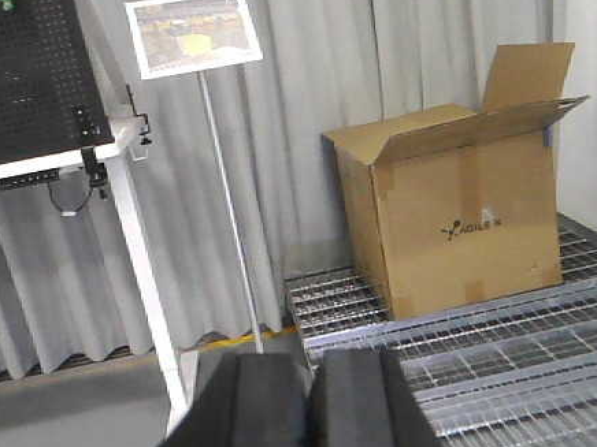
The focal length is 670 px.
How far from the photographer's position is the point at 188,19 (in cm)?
164.9

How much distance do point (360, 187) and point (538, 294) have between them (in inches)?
22.29

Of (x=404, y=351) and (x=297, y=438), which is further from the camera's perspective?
(x=404, y=351)

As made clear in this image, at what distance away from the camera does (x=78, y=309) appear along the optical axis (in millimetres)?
2255

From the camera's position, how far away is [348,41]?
88.28 inches

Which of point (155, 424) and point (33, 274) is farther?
point (33, 274)

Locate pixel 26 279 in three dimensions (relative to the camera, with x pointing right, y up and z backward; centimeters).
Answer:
(-87.9, -18.2, -221.6)

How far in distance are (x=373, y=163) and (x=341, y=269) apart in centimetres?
76.0

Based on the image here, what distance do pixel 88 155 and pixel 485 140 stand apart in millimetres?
955

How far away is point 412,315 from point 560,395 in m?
0.412

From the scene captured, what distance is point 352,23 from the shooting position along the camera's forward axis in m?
2.226

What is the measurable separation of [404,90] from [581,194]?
77.2 centimetres

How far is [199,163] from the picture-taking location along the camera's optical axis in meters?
2.189

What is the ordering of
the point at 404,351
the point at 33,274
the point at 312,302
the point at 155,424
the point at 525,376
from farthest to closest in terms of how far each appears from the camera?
the point at 33,274 → the point at 312,302 → the point at 155,424 → the point at 404,351 → the point at 525,376

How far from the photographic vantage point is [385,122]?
90.44 inches

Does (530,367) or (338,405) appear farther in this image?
(530,367)

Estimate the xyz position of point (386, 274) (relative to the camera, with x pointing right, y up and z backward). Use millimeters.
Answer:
(235, -134, -1792)

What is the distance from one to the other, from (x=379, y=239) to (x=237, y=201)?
2.000ft

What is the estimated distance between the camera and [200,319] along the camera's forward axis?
7.760 feet

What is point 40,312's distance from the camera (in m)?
2.258

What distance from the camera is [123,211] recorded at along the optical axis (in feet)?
5.757

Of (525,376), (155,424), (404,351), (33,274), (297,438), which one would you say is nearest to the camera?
(297,438)

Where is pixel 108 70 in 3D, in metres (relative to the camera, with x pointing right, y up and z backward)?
(-0.526, 0.427, -1.899)
